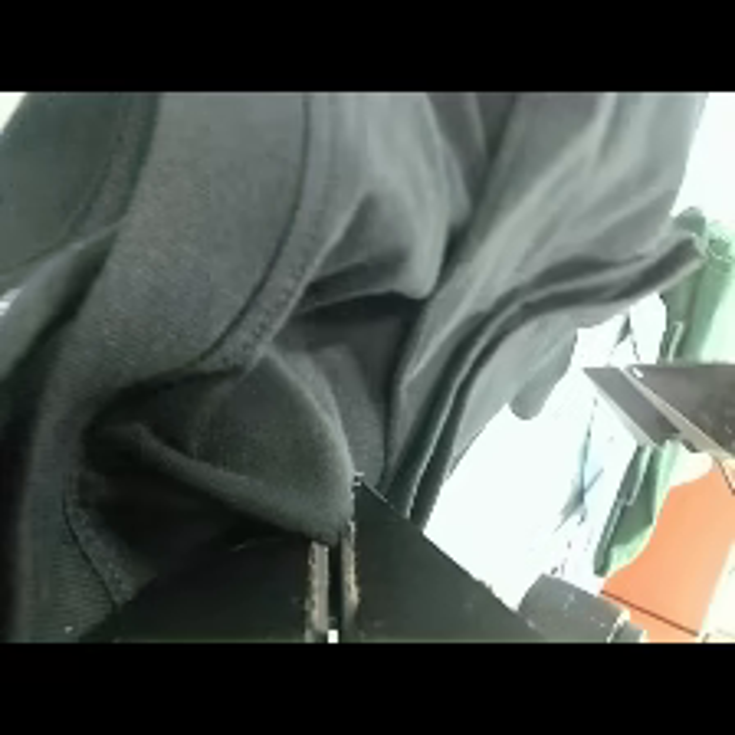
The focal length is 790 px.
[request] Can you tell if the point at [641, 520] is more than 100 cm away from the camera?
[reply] nope
